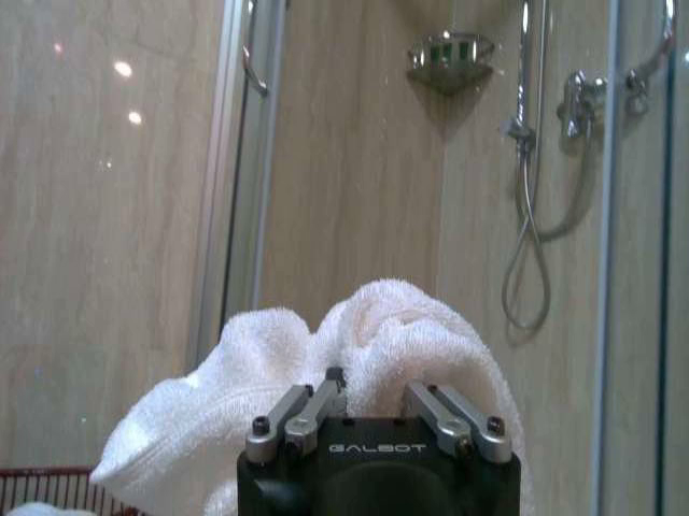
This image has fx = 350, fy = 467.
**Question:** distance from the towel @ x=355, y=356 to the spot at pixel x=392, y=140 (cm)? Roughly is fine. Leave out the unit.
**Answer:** 115

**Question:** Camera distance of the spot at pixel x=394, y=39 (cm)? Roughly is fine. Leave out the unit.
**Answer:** 129

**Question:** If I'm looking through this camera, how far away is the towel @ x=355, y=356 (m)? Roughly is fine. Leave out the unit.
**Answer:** 0.21

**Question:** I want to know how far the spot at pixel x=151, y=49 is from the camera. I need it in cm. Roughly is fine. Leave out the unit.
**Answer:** 92

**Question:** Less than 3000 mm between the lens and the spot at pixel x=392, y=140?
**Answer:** yes

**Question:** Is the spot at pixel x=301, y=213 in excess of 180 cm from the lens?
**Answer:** no

